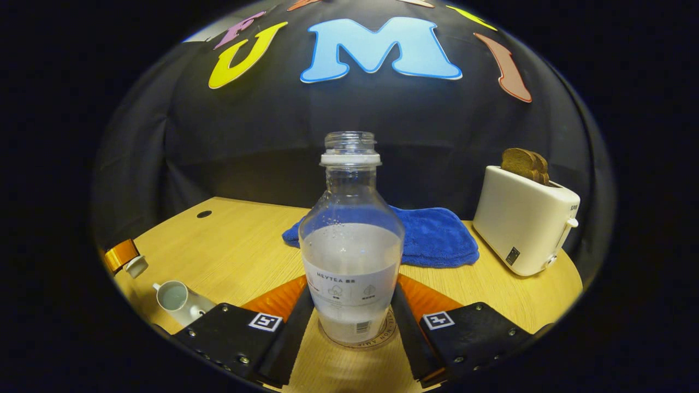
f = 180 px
**Question:** For this photo, is the point at (222, 108) or the light wooden tabletop at (245, 246) closer to the camera?
a. the light wooden tabletop at (245, 246)
b. the point at (222, 108)
**Answer:** a

**Question:** Along the viewing direction, how far away is the folded blue towel at (437, 237)?
a. 115 centimetres
b. 41 centimetres
c. 25 centimetres
d. 69 centimetres
**Answer:** c

**Question:** Work out how far the point at (395, 130) is from the camera's viewpoint.
a. 15 centimetres
b. 29 centimetres
c. 110 centimetres
d. 56 centimetres
**Answer:** b

**Question:** If you stretched a string from the light wooden tabletop at (245, 246) straight to the folded blue towel at (437, 237), how long would it be?
a. 16 centimetres
b. 34 centimetres
**Answer:** b

**Question:** The point at (395, 130) and the point at (258, 141): distance?
a. 15 centimetres
b. 32 centimetres
**Answer:** b

**Question:** How far is the point at (408, 240) located from the point at (439, 177)?
a. 7 centimetres
b. 16 centimetres
c. 79 centimetres
d. 36 centimetres
**Answer:** b

**Question:** For this image, determine the depth of the point at (285, 325).
a. 6 centimetres
b. 4 centimetres
**Answer:** a

**Question:** how far past the point at (408, 240) is the point at (258, 141), depth-wise
a. 16 centimetres
b. 11 centimetres
c. 8 centimetres
**Answer:** b

